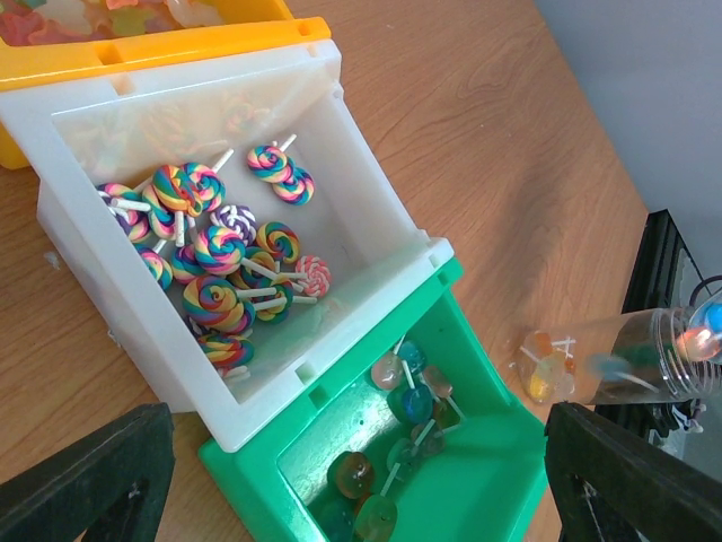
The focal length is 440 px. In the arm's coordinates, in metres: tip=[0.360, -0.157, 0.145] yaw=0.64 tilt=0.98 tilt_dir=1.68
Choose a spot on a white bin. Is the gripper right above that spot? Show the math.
White bin: at (88, 132)
Where the gripper would land: (254, 435)
Gap right in the image ≈ -0.062 m
Gap up in the image ≈ 0.092 m
Image right, in the arm's axes = (cos(yaw), sin(yaw)) = (cos(0.64), sin(0.64)) = (0.802, 0.597)
Image up, in the arm's axes = (-sin(yaw), cos(yaw)) = (-0.597, 0.802)
Move = gap right × image right + gap up × image up = -0.062 × (0.802, 0.597) + 0.092 × (-0.597, 0.802) = (-0.105, 0.037) m
Goal = tip + move = (0.360, -0.157) + (-0.105, 0.037) = (0.255, -0.120) m
Length of the move = √((-0.105)² + 0.037²) = 0.111 m
Lined up (within 0.02 m)? 0.111 ≥ 0.02, so no
